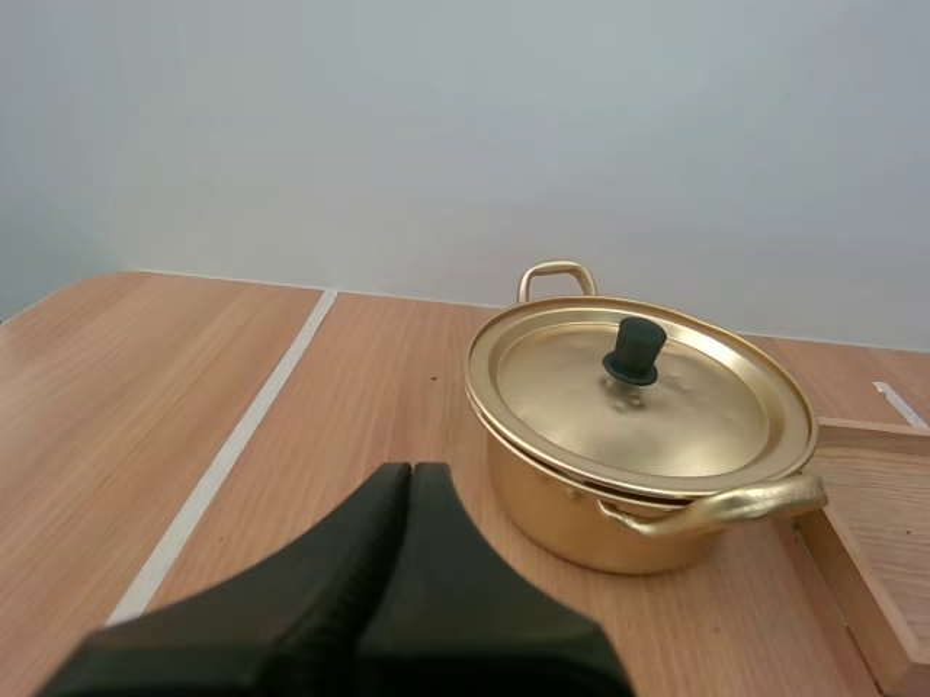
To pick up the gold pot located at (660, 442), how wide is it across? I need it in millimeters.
155 mm

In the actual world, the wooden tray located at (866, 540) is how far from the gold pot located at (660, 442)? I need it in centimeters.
14.0 cm

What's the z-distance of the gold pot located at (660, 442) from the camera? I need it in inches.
9.6 in

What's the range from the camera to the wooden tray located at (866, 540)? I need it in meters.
0.285 m

